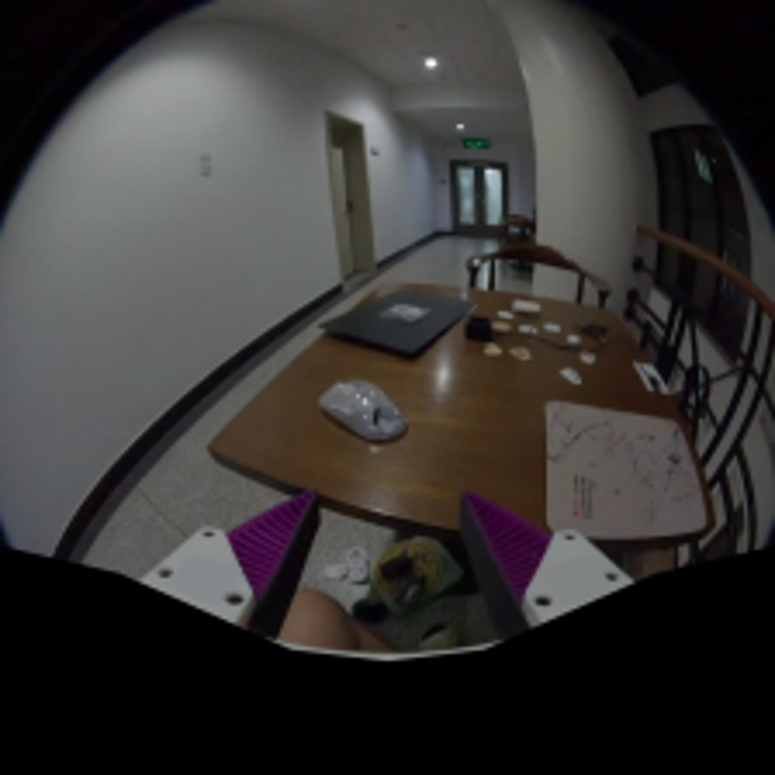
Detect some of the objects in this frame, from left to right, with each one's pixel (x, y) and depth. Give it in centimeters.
small white object: [202, 572]; 6.7 cm
small white object: [333, 572]; 93.0 cm
small white object: [358, 569]; 93.7 cm
gray computer mouse: [365, 409]; 37.5 cm
black laptop: [406, 323]; 61.0 cm
glass door: [479, 192]; 568.6 cm
small black box: [479, 326]; 54.6 cm
wooden chair: [538, 254]; 128.2 cm
small white object: [572, 572]; 6.8 cm

